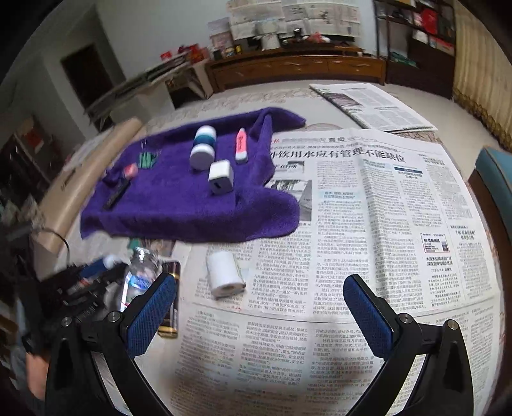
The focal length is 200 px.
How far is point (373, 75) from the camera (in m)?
1.326
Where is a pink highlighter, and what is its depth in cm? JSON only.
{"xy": [240, 156], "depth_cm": 25.8}
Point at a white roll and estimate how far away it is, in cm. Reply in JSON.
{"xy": [224, 276], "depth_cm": 15.3}
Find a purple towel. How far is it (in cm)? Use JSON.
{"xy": [169, 201], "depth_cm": 25.4}
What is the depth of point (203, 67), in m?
1.556
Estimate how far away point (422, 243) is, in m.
0.150
